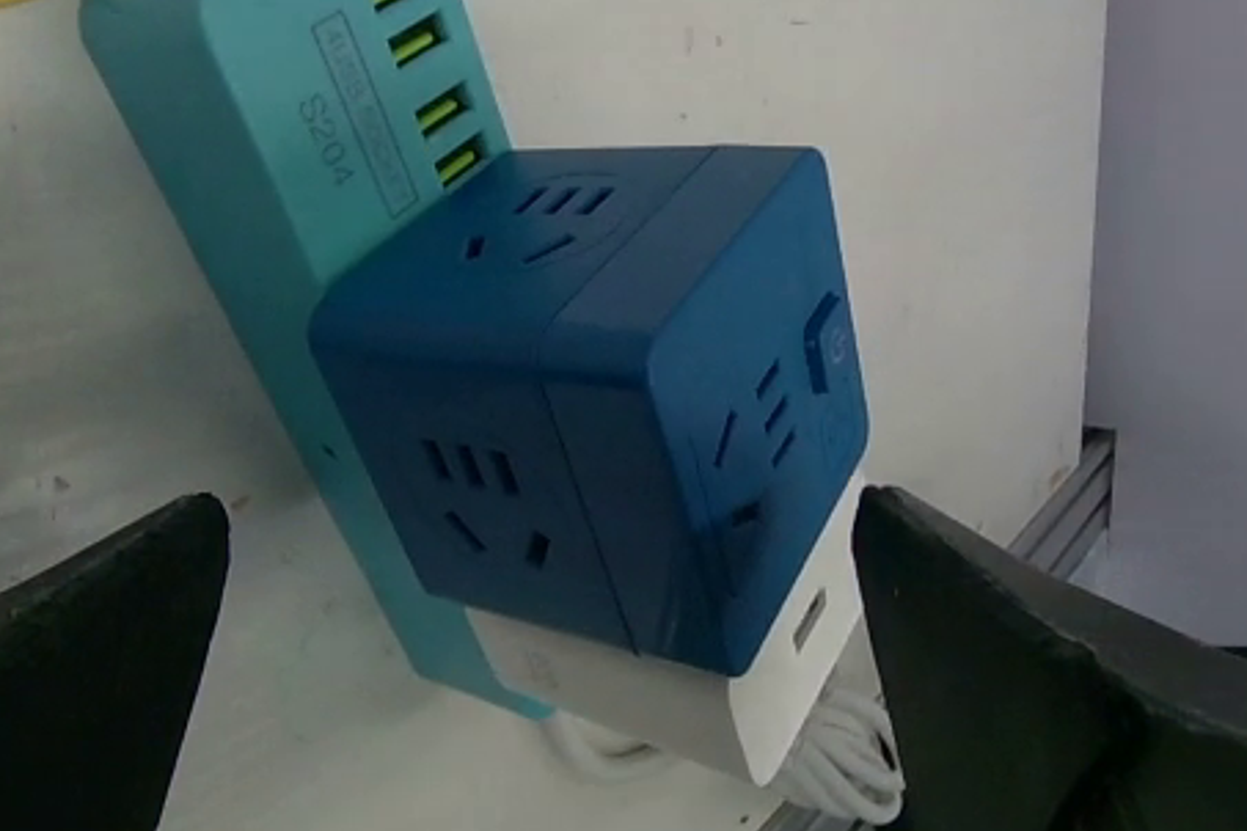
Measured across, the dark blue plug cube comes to 8.2 centimetres.
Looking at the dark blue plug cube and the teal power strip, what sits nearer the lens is the dark blue plug cube.
